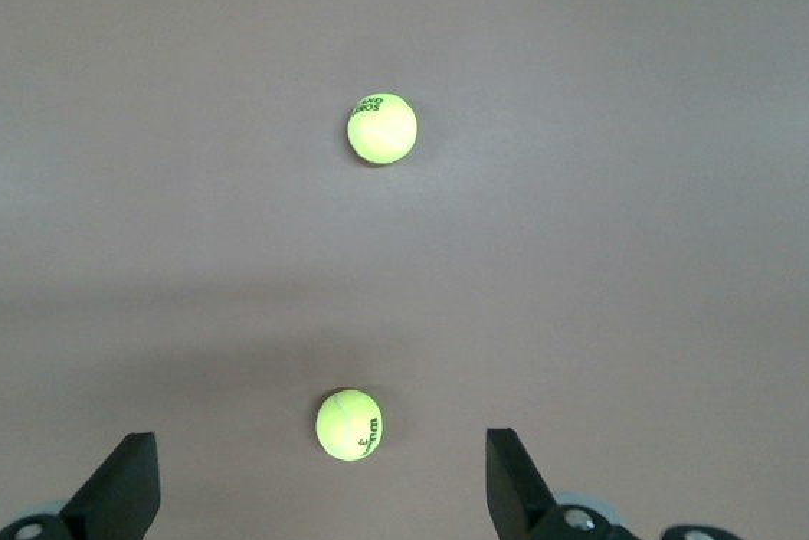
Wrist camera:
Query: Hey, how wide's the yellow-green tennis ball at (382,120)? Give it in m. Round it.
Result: 0.07 m
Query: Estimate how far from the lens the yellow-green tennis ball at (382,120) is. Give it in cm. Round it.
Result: 52 cm
